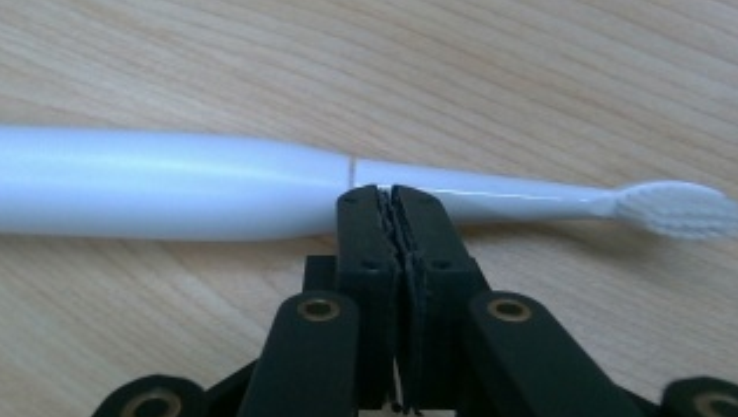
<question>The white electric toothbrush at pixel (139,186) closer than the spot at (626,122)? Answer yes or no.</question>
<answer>Yes.</answer>
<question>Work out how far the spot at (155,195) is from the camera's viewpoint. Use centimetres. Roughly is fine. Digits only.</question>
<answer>11</answer>
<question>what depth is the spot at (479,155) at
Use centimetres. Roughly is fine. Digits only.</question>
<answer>13</answer>
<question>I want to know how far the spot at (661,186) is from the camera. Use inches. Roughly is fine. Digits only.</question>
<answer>4</answer>
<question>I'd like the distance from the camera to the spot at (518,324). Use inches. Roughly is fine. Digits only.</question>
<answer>3</answer>
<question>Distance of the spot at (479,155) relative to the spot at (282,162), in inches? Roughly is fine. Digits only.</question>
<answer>2</answer>
